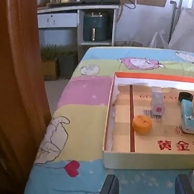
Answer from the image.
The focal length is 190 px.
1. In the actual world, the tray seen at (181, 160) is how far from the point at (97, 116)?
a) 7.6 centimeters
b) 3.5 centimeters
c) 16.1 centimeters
c
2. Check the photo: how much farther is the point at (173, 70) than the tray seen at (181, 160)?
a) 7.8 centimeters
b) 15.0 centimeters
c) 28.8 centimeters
c
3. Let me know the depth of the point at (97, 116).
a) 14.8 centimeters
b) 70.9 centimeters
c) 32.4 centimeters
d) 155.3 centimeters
c
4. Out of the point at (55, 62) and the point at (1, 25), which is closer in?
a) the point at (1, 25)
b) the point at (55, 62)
a
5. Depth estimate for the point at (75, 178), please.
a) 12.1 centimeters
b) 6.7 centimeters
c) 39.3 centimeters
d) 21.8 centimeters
d
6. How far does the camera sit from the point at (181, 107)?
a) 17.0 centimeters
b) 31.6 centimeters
b
